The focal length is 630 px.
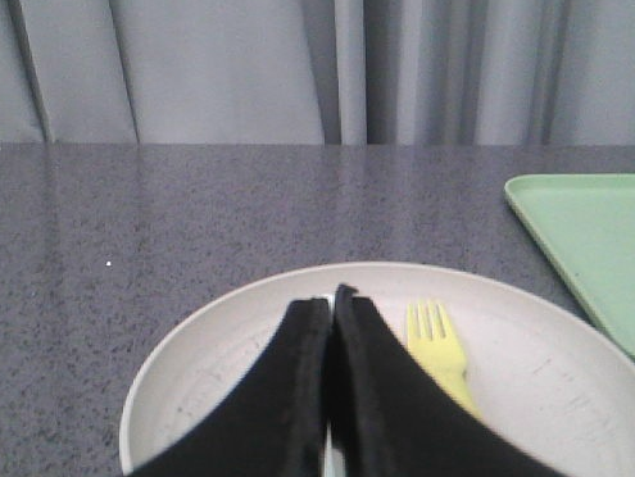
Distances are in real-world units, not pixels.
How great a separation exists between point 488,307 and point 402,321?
44 millimetres

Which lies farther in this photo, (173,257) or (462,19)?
(462,19)

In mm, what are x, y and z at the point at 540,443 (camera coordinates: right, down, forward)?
(88, 80, 255)

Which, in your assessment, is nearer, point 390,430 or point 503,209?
point 390,430

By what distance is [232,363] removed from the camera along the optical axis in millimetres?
298

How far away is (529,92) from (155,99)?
1.256 ft

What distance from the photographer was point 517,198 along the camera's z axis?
1.623ft

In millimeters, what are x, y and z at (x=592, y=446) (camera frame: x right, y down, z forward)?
(105, 80, 248)

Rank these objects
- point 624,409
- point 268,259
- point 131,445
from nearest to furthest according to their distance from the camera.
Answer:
point 131,445
point 624,409
point 268,259

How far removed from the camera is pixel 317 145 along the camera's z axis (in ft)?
2.125

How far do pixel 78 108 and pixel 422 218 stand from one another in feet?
1.260

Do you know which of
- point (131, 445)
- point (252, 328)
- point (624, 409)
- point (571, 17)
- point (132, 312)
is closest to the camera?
point (131, 445)

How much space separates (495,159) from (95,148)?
0.401 m

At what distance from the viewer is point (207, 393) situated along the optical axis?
0.280m

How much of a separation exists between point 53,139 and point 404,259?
16.97 inches

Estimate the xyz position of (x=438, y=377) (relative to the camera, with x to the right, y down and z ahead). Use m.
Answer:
(0.052, 0.060, 0.277)

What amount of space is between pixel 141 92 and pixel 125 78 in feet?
0.069

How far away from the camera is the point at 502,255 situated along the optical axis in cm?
41.0

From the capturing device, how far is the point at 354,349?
9.9cm

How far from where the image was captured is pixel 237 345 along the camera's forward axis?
1.002ft

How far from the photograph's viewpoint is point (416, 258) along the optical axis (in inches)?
16.07

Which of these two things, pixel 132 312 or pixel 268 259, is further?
pixel 268 259

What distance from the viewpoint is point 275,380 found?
0.288 feet
